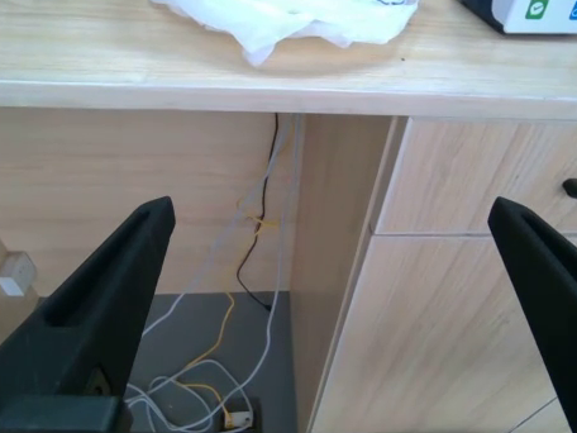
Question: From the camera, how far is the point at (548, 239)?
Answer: I'd say 10.9 cm.

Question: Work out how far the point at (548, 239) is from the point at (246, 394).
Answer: ~112.7 cm

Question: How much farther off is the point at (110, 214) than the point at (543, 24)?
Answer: About 69.8 cm further away.

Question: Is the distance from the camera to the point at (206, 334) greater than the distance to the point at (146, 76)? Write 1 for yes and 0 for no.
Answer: 1

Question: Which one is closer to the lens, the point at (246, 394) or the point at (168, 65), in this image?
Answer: The point at (168, 65) is closest.

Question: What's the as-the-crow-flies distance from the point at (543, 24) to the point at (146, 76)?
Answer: Around 34.2 cm.

